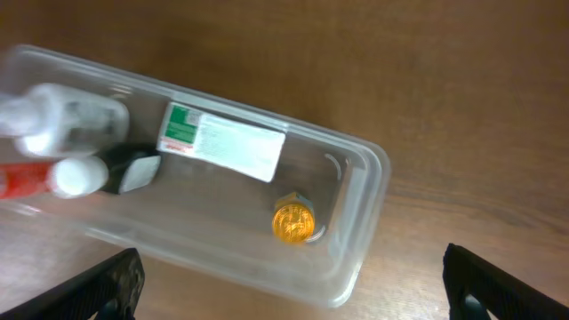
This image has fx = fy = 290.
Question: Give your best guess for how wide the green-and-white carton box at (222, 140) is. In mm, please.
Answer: ~48mm.

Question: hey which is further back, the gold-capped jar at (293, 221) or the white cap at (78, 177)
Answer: The gold-capped jar.

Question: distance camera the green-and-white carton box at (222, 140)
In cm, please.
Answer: ~29.1cm.

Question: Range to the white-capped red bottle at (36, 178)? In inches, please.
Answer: ~9.4in.

